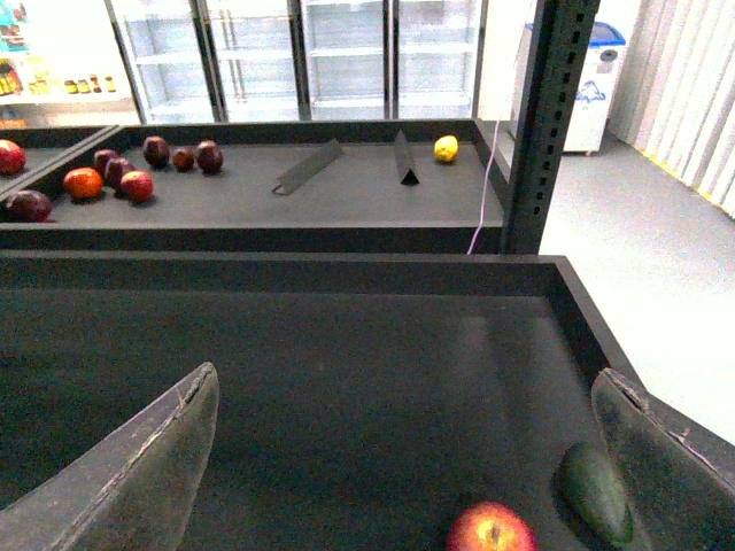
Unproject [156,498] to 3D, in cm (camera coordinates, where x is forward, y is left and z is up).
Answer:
(7.5, 3.5, -3.6)

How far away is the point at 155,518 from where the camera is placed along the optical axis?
76 millimetres

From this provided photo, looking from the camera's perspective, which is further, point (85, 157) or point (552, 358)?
point (85, 157)

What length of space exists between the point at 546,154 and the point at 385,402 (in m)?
0.43

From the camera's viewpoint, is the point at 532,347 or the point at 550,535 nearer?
the point at 550,535

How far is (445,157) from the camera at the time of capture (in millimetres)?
1296

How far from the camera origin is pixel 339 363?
2.170 feet

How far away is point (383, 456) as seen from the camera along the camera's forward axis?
531 mm

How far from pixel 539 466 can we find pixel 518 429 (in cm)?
5.4

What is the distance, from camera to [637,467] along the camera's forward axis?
0.09 m

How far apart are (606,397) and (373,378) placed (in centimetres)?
55.3

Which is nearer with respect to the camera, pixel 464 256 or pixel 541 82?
pixel 541 82

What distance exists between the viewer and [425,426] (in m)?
0.56

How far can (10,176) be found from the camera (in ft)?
4.61

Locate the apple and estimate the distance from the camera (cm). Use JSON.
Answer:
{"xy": [492, 530], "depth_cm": 40.9}

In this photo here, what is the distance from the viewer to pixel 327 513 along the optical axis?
0.47 meters

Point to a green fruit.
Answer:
(595, 491)

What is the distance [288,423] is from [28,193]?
3.116 ft

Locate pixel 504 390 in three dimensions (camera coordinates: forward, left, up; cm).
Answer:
(61.0, -18.3, -14.7)
